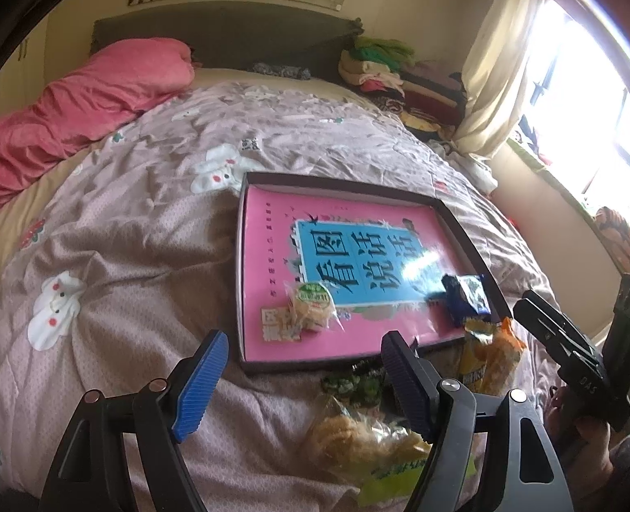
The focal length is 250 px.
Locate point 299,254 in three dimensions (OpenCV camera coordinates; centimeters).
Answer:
(-1.6, -0.2, 25.7)

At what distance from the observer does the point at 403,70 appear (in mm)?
1361

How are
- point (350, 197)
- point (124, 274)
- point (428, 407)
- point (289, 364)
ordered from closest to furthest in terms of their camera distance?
point (428, 407) < point (289, 364) < point (124, 274) < point (350, 197)

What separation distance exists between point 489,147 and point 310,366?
179.9 centimetres

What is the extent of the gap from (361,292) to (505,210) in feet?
5.870

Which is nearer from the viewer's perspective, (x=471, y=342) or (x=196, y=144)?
(x=471, y=342)

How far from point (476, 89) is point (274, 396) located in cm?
211.0

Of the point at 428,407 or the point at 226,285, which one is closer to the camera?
the point at 428,407

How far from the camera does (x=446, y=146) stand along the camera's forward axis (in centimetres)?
143.2

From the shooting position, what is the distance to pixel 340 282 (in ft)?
0.803

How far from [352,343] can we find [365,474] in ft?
0.358

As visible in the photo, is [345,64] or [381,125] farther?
[345,64]

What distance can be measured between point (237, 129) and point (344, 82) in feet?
5.191

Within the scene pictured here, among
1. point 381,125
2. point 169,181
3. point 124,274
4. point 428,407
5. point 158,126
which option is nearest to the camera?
point 428,407

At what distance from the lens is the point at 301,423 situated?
14.5 cm

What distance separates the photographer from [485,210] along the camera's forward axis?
487 millimetres

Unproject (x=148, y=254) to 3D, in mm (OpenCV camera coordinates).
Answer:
(-154, -3, 198)

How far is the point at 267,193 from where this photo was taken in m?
0.305

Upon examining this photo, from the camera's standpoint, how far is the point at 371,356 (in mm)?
166

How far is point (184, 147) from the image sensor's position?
1.150 feet

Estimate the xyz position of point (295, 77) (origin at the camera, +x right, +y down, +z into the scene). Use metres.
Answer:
(-0.114, -1.176, 1.358)

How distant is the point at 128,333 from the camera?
144mm

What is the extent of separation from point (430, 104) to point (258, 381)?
6.493ft
